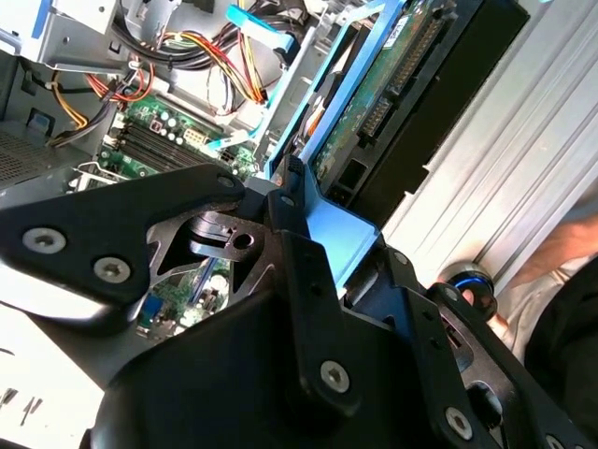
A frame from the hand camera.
> How far does point (371, 131) sit from point (103, 31)?
A. 287 millimeters B. 140 millimeters C. 200 millimeters
C. 200 millimeters
> What's the 3D distance point (135, 38) to point (134, 25)?
A. 54 millimeters B. 35 millimeters C. 23 millimeters
C. 23 millimeters
> Depth to point (181, 314), please.
A. 240 millimeters B. 1796 millimeters C. 469 millimeters D. 918 millimeters
C. 469 millimeters
> Which one is deeper in the image, point (61, 182) or point (446, 311)?
A. point (61, 182) B. point (446, 311)
A. point (61, 182)
